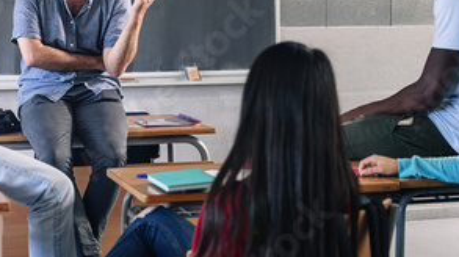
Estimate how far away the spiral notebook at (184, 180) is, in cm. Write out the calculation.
Opposite edges: (147, 180), (215, 177)
Real size ≈ 18.9 cm
Apparent size = sqrt((215 - 147)^2 + (180 - 177)^2) = 68 px
Focal length ≈ 820 px
Depth = focal length * real size / apparent size = 820 * 18.9 / 68 = 227.9 cm
